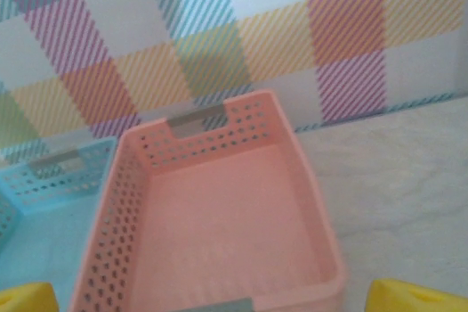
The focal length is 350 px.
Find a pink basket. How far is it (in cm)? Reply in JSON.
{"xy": [213, 255], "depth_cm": 37.2}
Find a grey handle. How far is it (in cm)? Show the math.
Location: (202, 112)
Endpoints: (167, 123), (224, 106)
Size in the image = √((224 − 167)² + (123 − 106)²) = 59 px
Physical size ≈ 7.8 cm
Depth = focal length × physical size / size in the image = 350 × 7.8 / 59 = 46.3 cm
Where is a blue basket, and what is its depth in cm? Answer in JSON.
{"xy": [20, 233], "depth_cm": 51.0}
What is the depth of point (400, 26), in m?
0.43
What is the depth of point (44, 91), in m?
0.52
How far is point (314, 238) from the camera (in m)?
0.33
